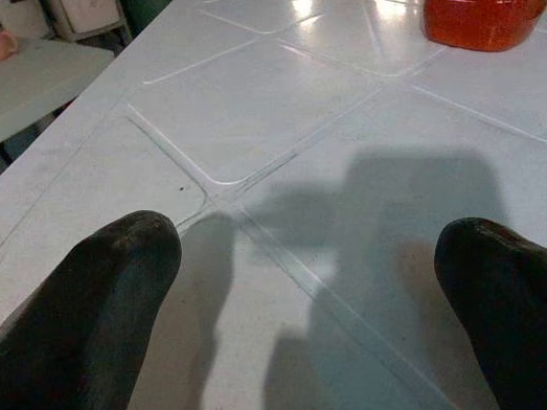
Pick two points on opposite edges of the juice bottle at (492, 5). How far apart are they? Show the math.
Physical size ≈ 5.8 cm
Edges: (423, 5), (546, 5)
Size in pixels = 546 − 423 = 123 px
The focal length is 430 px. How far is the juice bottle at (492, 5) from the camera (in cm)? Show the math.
Distance from the camera = focal length × physical size ÷ size in pixels = 430 × 5.8 ÷ 123 = 20.3 cm
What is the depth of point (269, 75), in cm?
22.7
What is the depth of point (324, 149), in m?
0.17
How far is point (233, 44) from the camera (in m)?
0.27
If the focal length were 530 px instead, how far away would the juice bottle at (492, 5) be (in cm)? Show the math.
Distance from the camera = focal length × physical size ÷ size in pixels = 530 × 5.8 ÷ 123 = 25.0 cm
